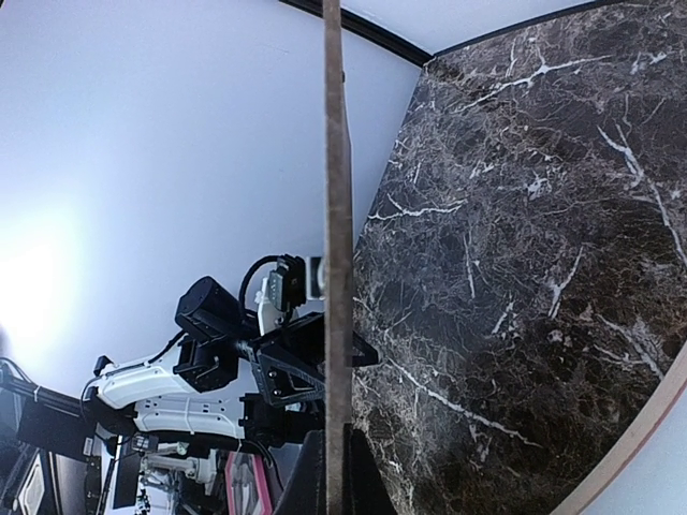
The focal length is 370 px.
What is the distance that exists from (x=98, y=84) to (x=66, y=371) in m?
0.633

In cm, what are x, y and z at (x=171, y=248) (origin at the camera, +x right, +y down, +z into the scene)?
(-32.2, -2.0, 68.1)

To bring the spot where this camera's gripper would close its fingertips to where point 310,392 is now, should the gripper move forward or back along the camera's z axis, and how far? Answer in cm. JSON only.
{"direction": "forward", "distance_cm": 24.7}

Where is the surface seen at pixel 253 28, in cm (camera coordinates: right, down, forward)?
(-15.7, -45.3, 61.7)

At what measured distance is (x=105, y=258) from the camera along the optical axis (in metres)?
0.644

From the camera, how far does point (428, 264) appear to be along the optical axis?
0.494 metres

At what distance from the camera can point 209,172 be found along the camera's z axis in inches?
26.25

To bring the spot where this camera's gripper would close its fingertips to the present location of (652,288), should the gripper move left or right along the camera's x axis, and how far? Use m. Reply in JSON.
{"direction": "right", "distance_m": 0.240}

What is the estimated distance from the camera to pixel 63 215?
597mm

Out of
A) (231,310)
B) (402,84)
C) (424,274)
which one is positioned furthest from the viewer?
(402,84)

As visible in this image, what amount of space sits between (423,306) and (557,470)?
281mm

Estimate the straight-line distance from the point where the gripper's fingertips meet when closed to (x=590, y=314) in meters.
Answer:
0.266

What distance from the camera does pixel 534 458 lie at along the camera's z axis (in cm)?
25.4

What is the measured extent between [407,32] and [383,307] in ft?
1.785

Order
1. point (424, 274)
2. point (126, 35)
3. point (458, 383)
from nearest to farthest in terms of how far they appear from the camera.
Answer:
point (458, 383)
point (424, 274)
point (126, 35)

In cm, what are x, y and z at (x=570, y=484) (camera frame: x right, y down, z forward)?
(18.9, 18.0, 21.2)

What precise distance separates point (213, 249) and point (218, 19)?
46.3cm

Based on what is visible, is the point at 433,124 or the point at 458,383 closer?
the point at 458,383

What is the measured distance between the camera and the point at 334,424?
7.8 cm

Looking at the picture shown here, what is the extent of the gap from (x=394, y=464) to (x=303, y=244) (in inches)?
18.27

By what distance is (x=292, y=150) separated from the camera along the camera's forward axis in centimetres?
70.0

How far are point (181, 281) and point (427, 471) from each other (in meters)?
0.569

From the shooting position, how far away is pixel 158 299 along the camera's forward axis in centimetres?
69.7

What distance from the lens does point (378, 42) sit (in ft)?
2.229

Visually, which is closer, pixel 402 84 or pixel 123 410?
pixel 123 410

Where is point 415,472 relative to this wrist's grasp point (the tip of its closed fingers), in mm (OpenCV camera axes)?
(98, 204, 288)

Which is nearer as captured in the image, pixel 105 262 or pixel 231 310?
pixel 231 310
